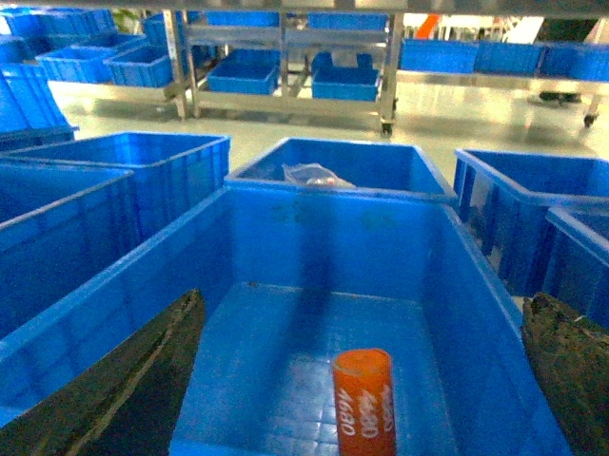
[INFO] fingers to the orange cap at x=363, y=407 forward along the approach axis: 7.2 cm
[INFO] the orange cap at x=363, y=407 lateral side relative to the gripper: right
